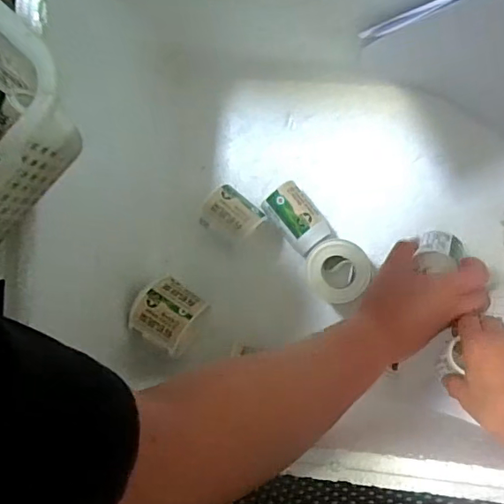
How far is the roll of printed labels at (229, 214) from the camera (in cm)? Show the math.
Edges: (209, 195), (253, 232)
Actual size ≈ 6.4 cm
Apparent size = √((253 - 209)² + (232 - 195)²) = 57 px
Focal length ≈ 510 px
Depth = focal length × actual size / apparent size = 510 × 6.4 / 57 = 57.3 cm
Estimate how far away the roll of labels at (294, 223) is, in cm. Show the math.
Edges: (275, 189), (318, 244)
Actual size ≈ 7.8 cm
Apparent size = √((318 - 275)² + (244 - 189)²) = 70 px
Depth = focal length × actual size / apparent size = 510 × 7.8 / 70 = 56.8 cm
